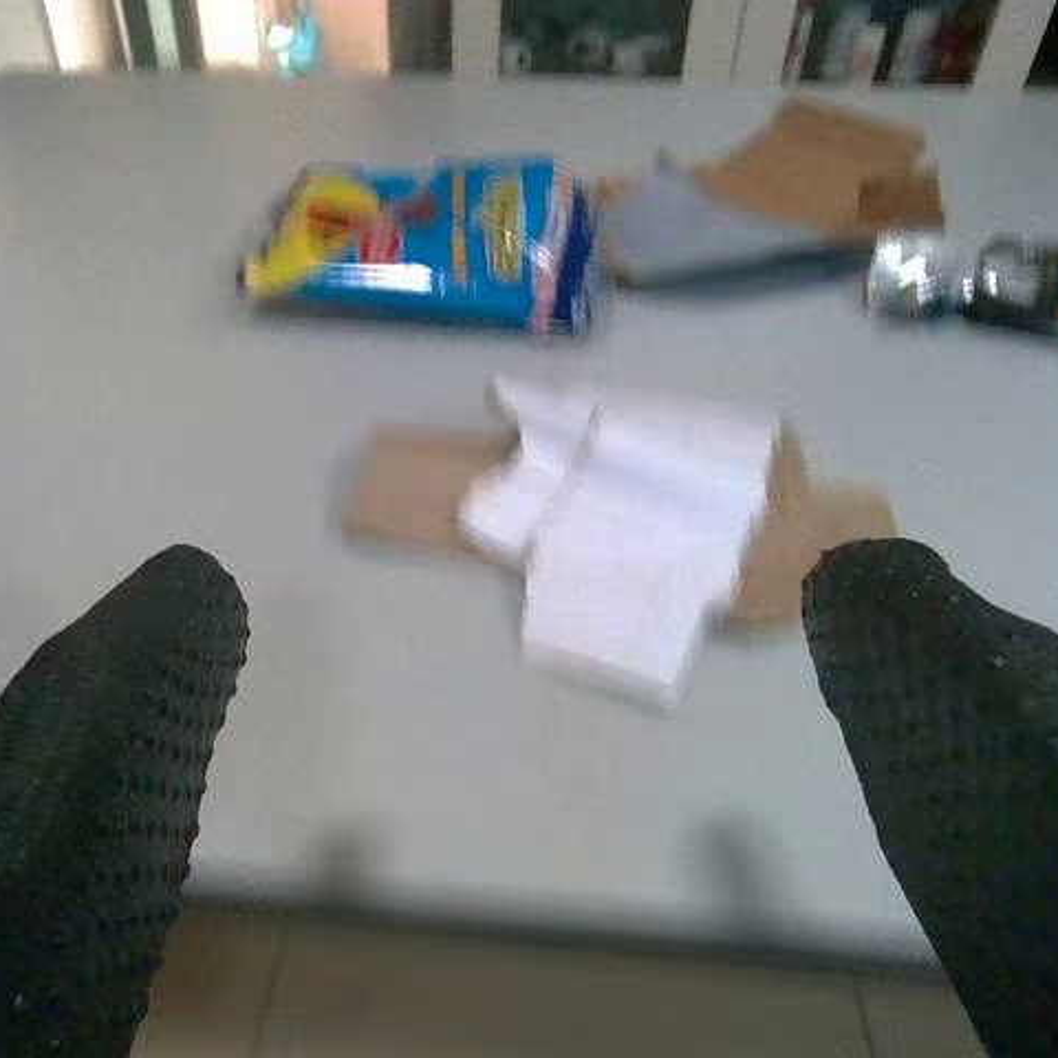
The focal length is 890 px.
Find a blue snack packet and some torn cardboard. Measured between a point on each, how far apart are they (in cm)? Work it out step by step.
Blue snack packet: at (483, 241), depth ≈ 36.0 cm
Torn cardboard: at (419, 468), depth ≈ 28.4 cm
Difference across the image ≈ 10.0 cm
Depth difference = 36.0 - 28.4 = 7.6 cm
Total distance = sqrt(difference across the image^2 + depth difference^2) = sqrt(10.0^2 + 7.6^2) = 12.6 cm
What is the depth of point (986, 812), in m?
0.069
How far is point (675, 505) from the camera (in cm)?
26.3
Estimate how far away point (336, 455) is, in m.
0.296
